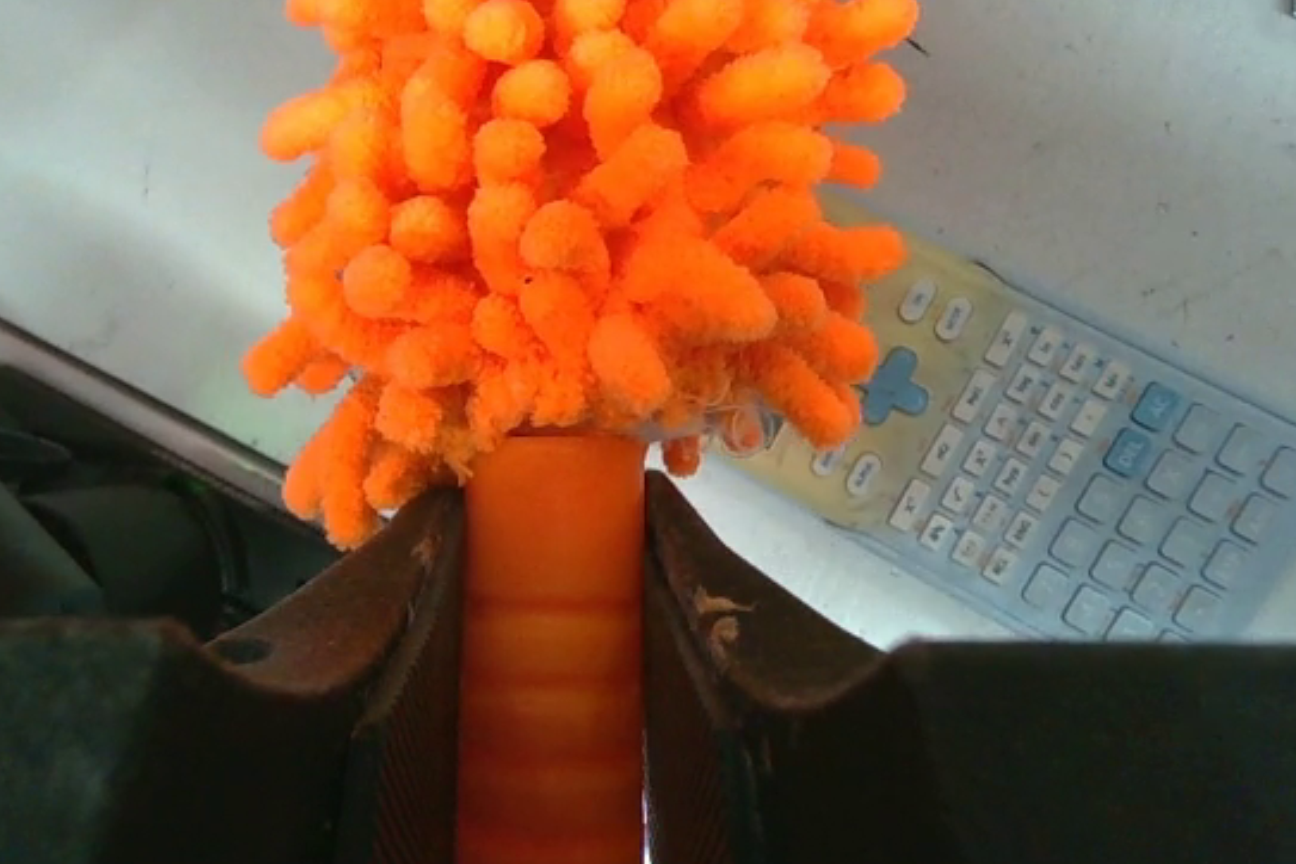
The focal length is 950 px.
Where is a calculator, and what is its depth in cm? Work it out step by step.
Location: (1037, 466)
Edge pixels: (962, 598), (1099, 328)
Apparent size = √((1099 − 962)² + (598 − 328)²) = 303 px
Actual size ≈ 7.6 cm
Depth = focal length × actual size / apparent size = 950 × 7.6 / 303 = 23.8 cm
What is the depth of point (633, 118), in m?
0.106
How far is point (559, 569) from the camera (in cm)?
11.2
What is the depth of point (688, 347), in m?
0.110
